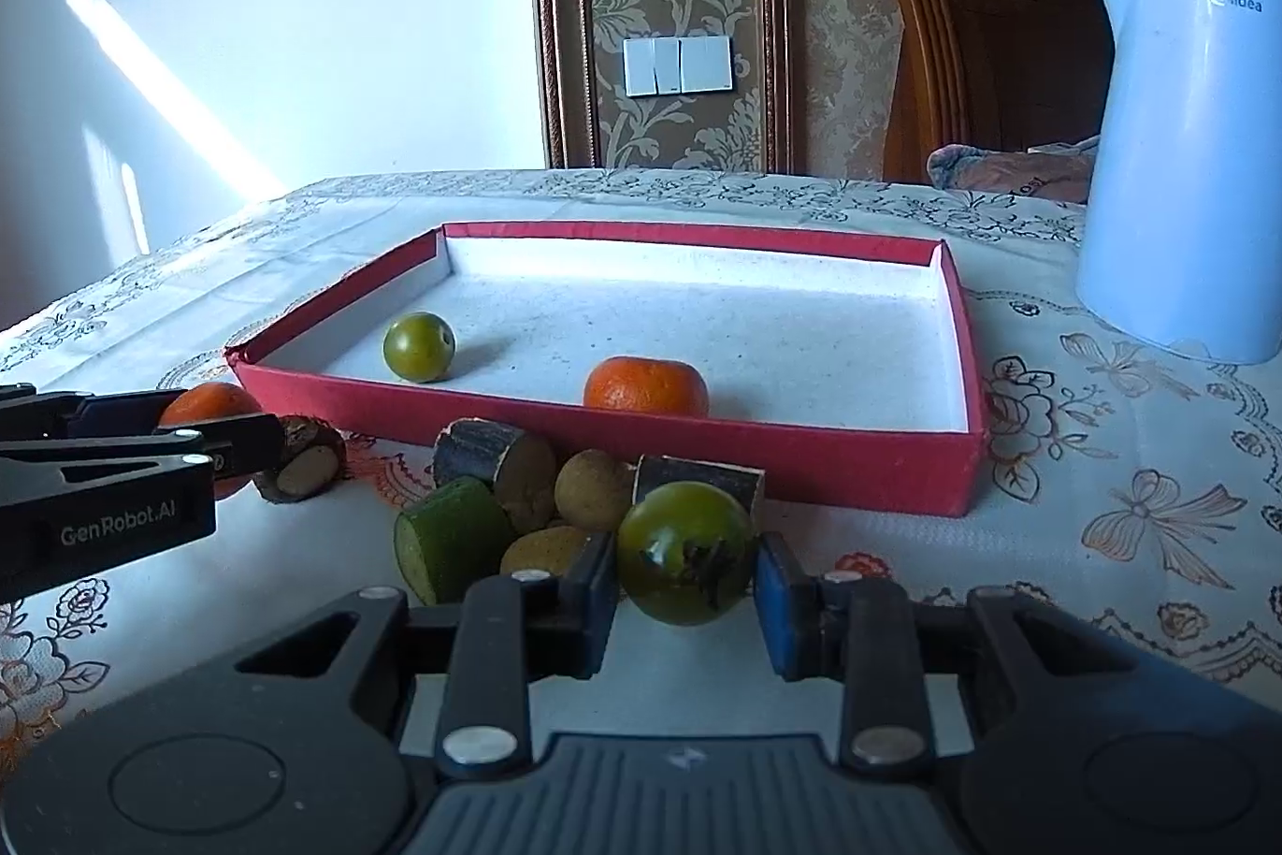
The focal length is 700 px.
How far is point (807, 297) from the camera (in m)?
0.377
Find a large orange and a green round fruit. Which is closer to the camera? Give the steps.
Large orange: at (624, 384), depth ≈ 24.4 cm
Green round fruit: at (686, 541), depth ≈ 13.2 cm
Compare the depths: 13.2 < 24.4
Answer: green round fruit
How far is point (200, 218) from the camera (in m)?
0.890
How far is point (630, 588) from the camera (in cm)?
13.4
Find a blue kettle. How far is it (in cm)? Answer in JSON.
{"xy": [1201, 232], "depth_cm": 29.5}
